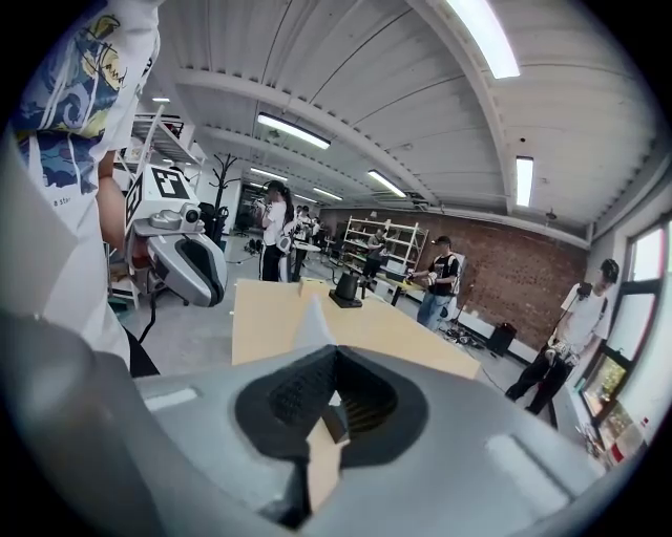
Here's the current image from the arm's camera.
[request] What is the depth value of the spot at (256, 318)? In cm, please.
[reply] roughly 57.4 centimeters
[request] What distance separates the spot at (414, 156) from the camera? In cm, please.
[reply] roughly 234.8 centimeters
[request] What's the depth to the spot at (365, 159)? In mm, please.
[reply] roughly 3035 millimeters
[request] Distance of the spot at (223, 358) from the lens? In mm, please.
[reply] roughly 1040 millimeters
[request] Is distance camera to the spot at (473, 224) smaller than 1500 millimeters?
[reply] no
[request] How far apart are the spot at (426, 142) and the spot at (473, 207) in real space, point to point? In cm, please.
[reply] roughly 242.6 centimeters
